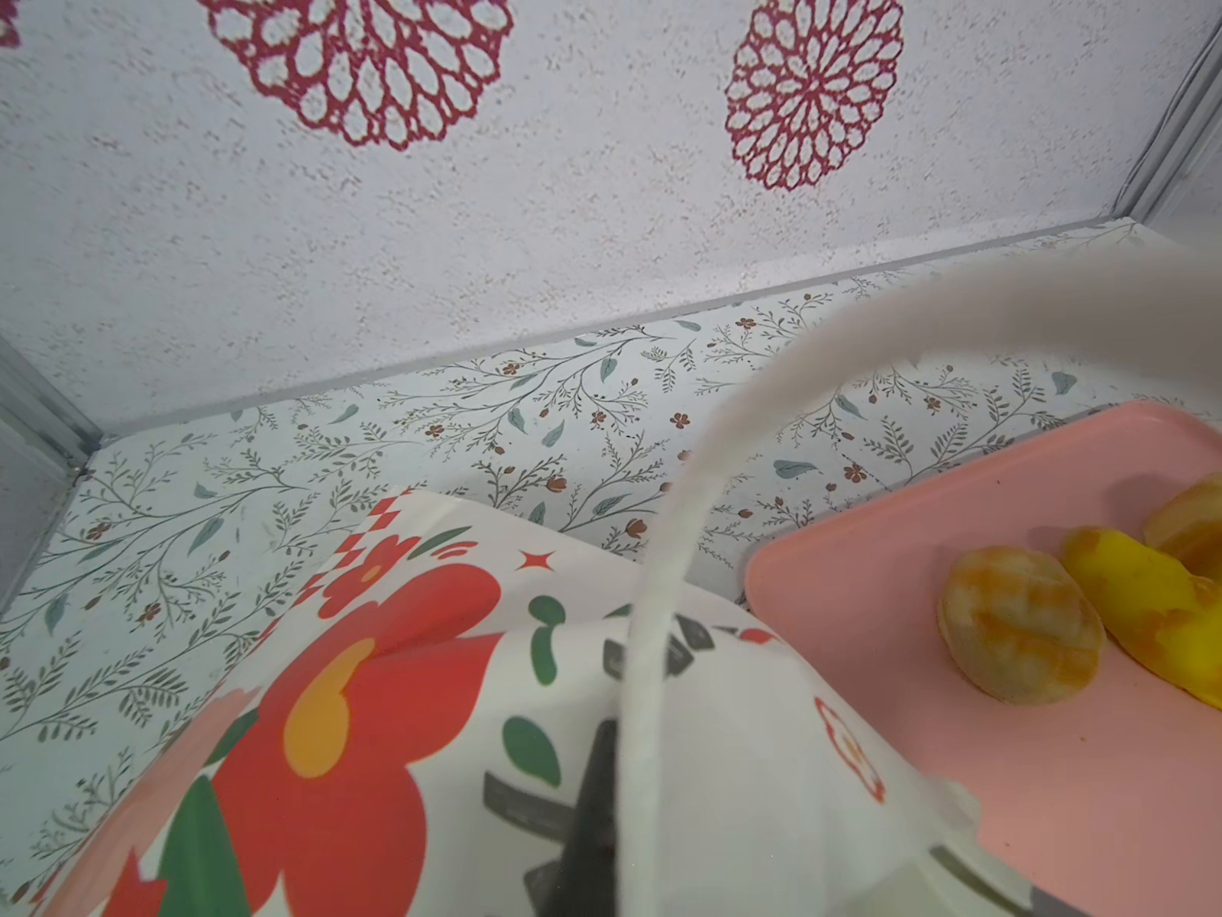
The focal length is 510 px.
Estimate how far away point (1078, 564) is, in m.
0.311
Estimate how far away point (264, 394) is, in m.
0.514
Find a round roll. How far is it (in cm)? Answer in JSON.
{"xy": [1017, 627], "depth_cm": 26.6}
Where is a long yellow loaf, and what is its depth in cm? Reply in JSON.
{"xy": [1203, 635], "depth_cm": 26.5}
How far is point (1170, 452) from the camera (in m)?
0.384
